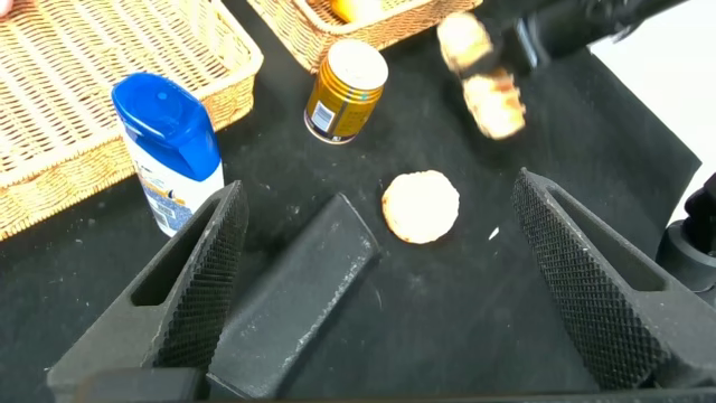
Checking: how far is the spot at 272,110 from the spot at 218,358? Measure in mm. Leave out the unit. 250
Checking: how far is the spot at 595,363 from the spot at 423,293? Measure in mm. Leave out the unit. 282
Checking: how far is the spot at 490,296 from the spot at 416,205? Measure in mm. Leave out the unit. 134
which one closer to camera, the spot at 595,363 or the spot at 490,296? spot at 595,363
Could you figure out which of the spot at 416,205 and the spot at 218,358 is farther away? spot at 416,205
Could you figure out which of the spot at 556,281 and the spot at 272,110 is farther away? spot at 272,110
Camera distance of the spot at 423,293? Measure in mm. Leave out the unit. 362
